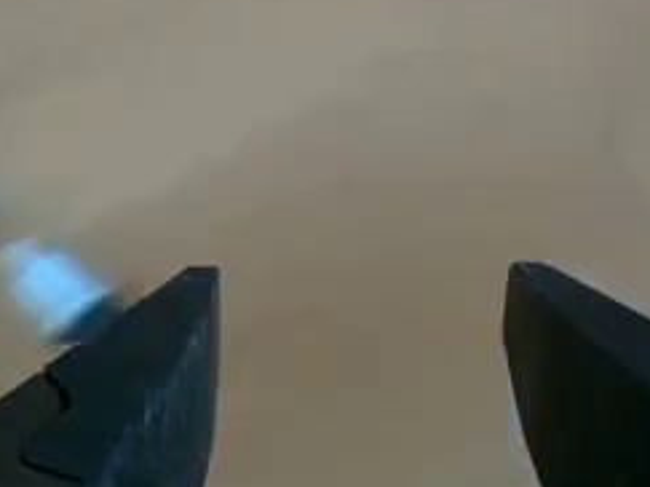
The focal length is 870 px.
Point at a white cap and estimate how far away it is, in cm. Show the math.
Location: (57, 290)
Endpoints: (20, 305), (74, 257)
Span in the image = sqrt((74 - 20)**2 + (305 - 257)**2) = 72 px
Actual span ~ 1.9 cm
Depth = focal length * actual span / span in the image = 870 * 1.9 / 72 = 23.0 cm
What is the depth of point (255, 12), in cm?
23.1
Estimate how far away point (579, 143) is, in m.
0.23
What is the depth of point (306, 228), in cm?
22.8
